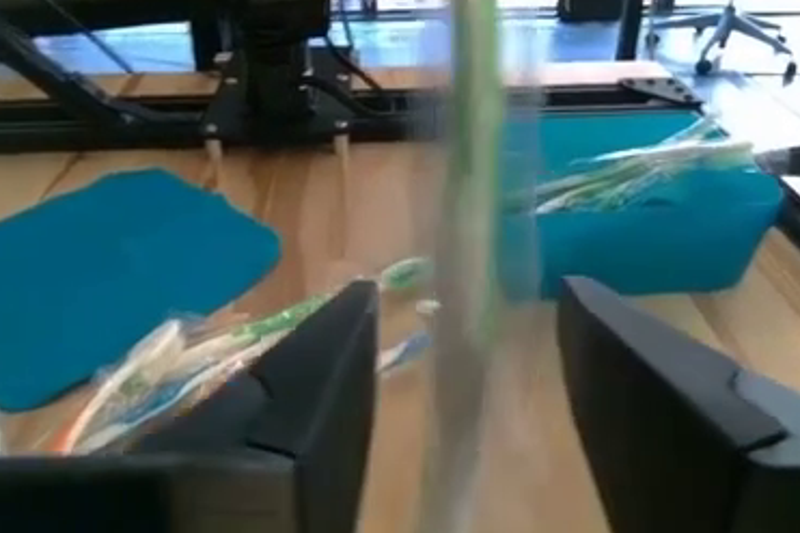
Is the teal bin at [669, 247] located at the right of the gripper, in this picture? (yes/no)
Yes.

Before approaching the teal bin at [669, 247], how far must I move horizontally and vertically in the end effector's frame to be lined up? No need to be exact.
Right: 5 in, down: 5 in.

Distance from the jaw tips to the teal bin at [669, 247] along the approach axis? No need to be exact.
Approximately 11 in.

